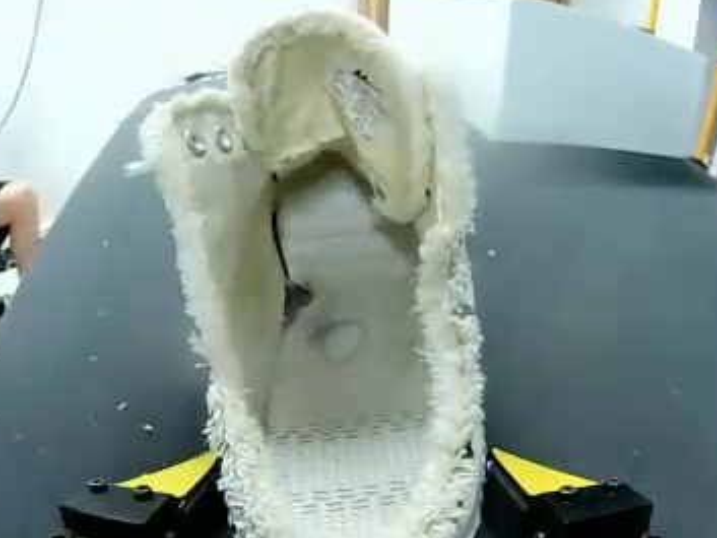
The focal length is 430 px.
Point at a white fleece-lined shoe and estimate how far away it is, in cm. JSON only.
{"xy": [297, 149], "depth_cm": 14.4}
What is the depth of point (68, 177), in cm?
139.2
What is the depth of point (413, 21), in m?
0.485
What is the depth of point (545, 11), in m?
0.276
